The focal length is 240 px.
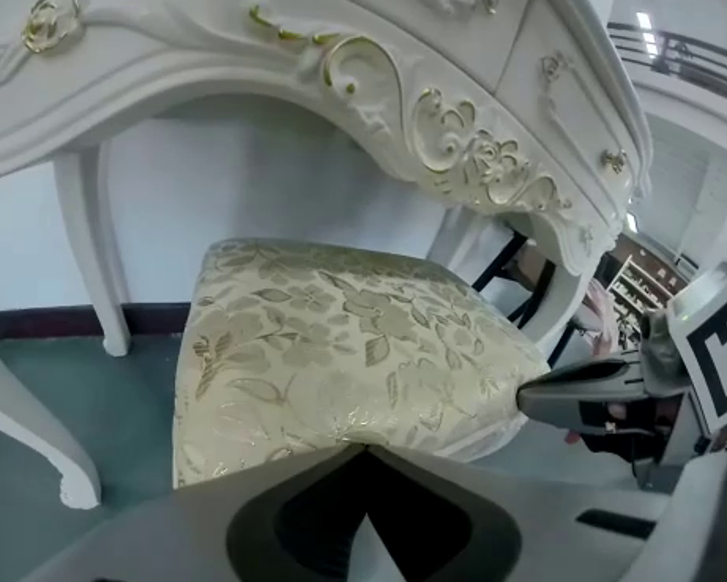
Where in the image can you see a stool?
[336, 354]

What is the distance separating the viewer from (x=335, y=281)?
0.186 m

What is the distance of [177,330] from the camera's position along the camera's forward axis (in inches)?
22.61

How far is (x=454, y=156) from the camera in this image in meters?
0.154

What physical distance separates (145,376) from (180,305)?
0.207 meters

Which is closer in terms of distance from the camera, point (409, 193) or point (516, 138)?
point (516, 138)

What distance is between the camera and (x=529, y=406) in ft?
0.499

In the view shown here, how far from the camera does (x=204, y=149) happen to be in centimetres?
40.4

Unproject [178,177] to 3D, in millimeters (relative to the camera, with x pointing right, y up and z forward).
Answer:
(-373, 245, 408)

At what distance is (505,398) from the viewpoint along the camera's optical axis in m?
0.155

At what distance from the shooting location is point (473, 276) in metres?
0.860

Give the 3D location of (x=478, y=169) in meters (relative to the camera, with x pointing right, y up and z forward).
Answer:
(0.085, 0.093, 0.164)

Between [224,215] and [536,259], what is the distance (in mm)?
793

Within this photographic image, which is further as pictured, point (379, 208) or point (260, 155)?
point (379, 208)

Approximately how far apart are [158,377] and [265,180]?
54.4 cm

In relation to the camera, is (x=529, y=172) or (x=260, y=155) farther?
(x=260, y=155)

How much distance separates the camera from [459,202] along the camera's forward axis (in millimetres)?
186

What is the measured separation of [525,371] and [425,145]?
7.76 inches
